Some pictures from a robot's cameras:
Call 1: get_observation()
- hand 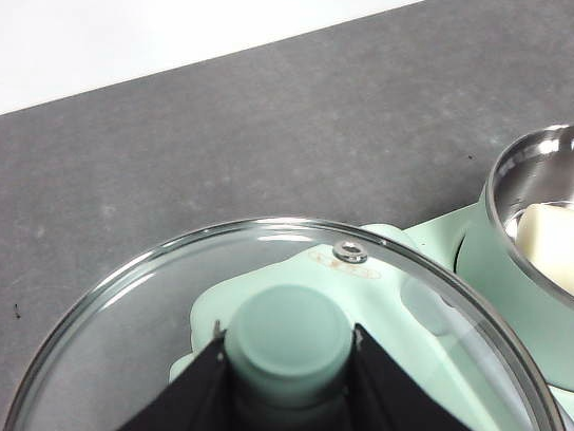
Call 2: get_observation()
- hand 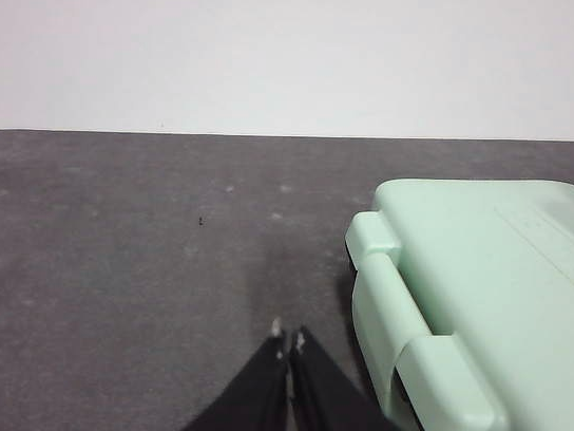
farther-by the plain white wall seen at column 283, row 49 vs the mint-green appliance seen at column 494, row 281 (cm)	43
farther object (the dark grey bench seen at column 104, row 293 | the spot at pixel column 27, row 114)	spot at pixel column 27, row 114
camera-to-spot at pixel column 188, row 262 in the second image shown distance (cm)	40
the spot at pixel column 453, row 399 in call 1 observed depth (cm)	16
